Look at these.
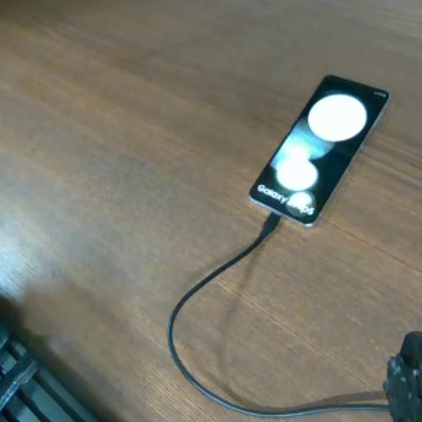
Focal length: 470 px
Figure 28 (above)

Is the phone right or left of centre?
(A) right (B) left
(A) right
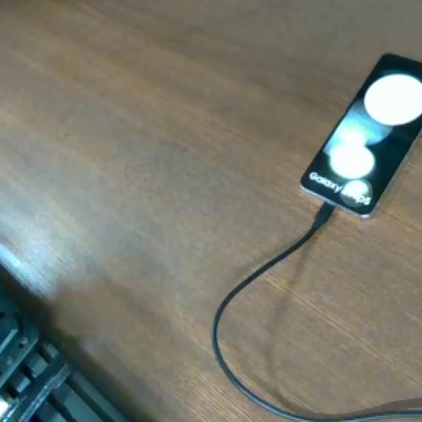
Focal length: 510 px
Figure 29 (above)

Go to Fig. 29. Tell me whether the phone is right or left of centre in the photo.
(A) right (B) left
(A) right
